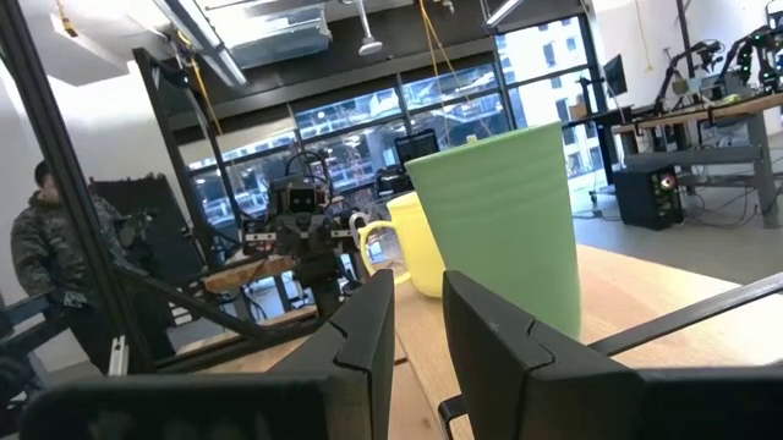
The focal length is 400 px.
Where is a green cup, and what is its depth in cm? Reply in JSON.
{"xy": [491, 183], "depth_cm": 18.3}
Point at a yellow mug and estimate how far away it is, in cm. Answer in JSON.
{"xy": [409, 224], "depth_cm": 32.7}
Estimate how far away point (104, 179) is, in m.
3.616
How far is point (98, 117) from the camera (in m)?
3.590
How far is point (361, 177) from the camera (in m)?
4.640
